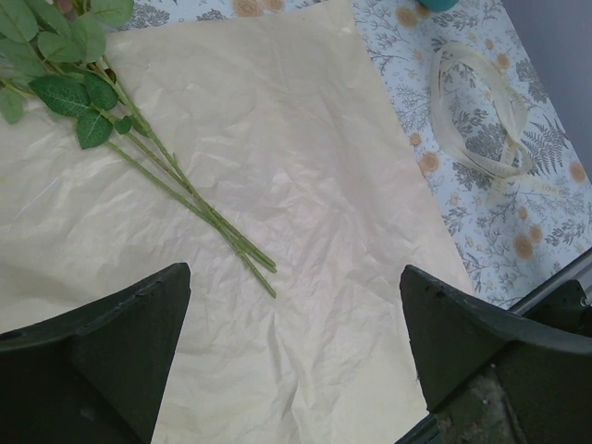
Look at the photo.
Input: If we only count the gripper's forward direction, how far is the paper located at <272, 110> from the fingertips?
Output: Around 0.313 meters to go.
Input: Sideways adjustment for the paper located at <272, 110>?
Output: 0.031 meters left, roughly.
